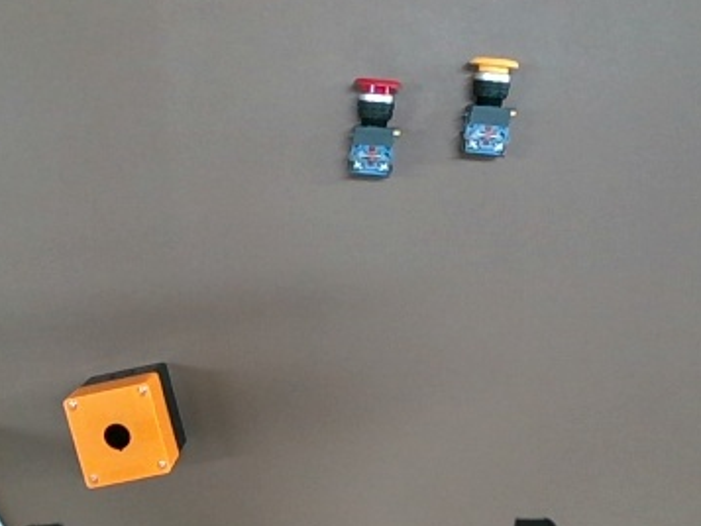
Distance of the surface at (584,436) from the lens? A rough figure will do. approx. 67 centimeters
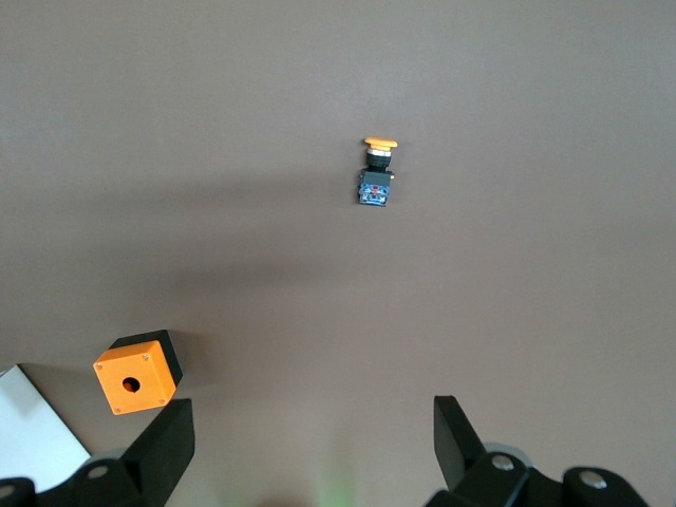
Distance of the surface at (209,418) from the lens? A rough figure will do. approx. 60 centimeters
